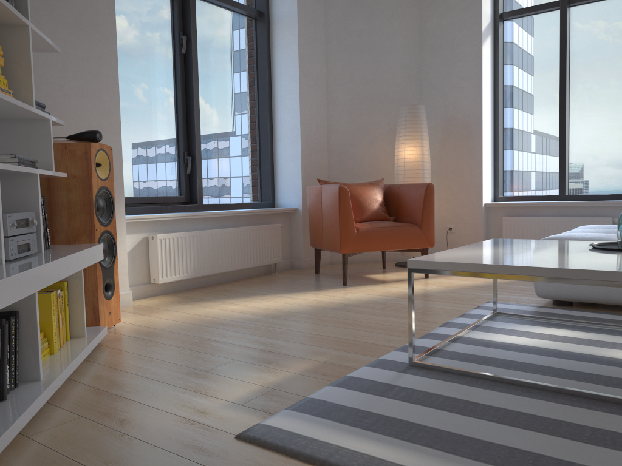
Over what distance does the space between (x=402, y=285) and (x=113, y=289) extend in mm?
2166

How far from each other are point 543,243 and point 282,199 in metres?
3.01

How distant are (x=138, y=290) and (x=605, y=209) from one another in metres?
4.01

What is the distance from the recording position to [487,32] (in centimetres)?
529

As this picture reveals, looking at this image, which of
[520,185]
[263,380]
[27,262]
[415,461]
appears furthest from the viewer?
[520,185]

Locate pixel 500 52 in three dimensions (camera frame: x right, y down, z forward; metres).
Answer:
(1.91, -1.83, 5.45)

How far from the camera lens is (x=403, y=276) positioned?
4.63m

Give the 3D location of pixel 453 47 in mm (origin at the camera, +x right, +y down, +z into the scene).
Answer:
(1415, -1843, 5349)

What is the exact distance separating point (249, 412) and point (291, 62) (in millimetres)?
4003

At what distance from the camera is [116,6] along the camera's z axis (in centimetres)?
403

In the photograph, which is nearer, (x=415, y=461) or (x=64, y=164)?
(x=415, y=461)

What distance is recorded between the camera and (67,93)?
3.25m

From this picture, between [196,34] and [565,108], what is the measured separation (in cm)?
345

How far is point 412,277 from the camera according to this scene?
2.16 m

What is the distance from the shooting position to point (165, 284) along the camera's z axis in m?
4.04

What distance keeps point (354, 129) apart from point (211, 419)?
420 cm

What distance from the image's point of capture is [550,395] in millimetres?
1834

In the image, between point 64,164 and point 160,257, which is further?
point 160,257

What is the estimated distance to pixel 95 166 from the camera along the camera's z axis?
2792 millimetres

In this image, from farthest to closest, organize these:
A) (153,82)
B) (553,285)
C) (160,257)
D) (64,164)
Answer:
(153,82), (160,257), (553,285), (64,164)

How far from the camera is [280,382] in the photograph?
6.76ft

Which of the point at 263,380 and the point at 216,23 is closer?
the point at 263,380

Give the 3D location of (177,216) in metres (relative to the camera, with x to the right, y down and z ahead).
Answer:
(-1.00, -0.12, 4.02)
